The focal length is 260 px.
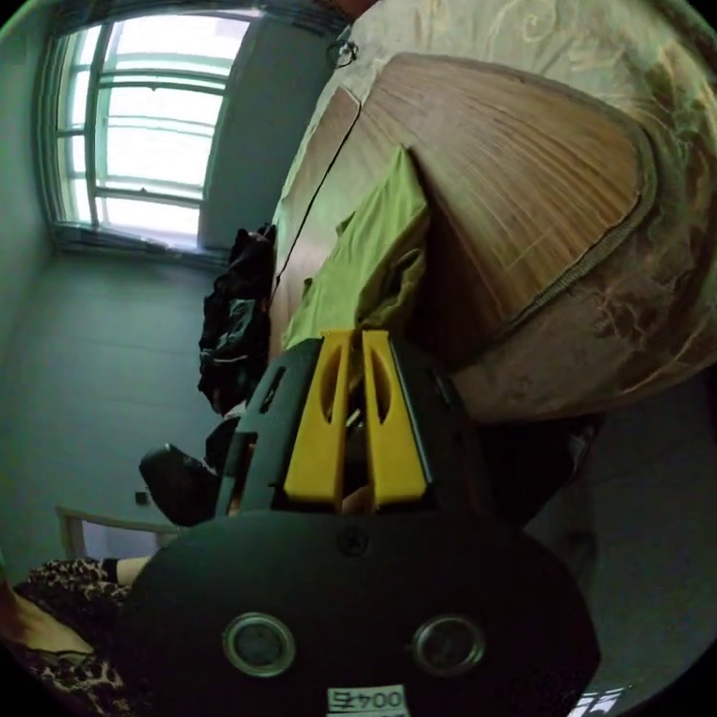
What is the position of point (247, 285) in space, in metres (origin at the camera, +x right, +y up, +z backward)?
(-0.673, 0.431, -1.470)

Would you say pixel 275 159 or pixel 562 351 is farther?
pixel 275 159

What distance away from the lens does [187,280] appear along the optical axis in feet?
9.698

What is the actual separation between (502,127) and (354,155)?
1.706 feet

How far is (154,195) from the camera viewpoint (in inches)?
86.65

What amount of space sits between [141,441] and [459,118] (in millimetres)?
3269

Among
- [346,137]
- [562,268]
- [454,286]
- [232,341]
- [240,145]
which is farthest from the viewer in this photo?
[240,145]

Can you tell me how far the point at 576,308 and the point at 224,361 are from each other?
163.6 cm

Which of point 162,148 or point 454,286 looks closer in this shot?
point 454,286

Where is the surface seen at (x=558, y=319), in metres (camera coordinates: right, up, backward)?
(0.167, 0.031, -0.181)

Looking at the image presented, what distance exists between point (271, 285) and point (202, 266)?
2.414 m

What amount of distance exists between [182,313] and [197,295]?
0.322 meters

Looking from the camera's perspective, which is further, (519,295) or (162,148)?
(162,148)

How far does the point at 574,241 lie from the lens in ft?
0.491

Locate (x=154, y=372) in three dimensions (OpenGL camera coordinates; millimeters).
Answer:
(-2285, -182, -2435)

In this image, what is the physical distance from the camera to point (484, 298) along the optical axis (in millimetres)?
234

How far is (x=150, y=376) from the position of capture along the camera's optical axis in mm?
2399

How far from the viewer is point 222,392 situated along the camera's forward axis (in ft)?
5.201

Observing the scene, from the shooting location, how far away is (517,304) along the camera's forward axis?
0.202 m

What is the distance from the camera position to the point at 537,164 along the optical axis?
169 mm

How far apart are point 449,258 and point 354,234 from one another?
11.78 inches

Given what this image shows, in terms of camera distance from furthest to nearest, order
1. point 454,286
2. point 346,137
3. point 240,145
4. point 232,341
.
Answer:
point 240,145, point 232,341, point 346,137, point 454,286

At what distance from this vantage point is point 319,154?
93.2 cm
